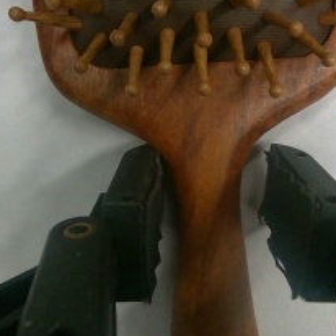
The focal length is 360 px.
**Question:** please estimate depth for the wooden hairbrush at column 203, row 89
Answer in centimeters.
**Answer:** Estimated at 6.9 cm.

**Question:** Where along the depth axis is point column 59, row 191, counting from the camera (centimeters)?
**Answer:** Approximately 10.9 cm.

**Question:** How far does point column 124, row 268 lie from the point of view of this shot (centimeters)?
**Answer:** 7.1 cm or so.

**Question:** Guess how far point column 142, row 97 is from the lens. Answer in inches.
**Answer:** It's roughly 3.2 in from the lens.

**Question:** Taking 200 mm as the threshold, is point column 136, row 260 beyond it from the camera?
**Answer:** No.

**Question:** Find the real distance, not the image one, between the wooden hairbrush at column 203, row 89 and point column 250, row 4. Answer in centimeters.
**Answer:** About 1.8 cm.

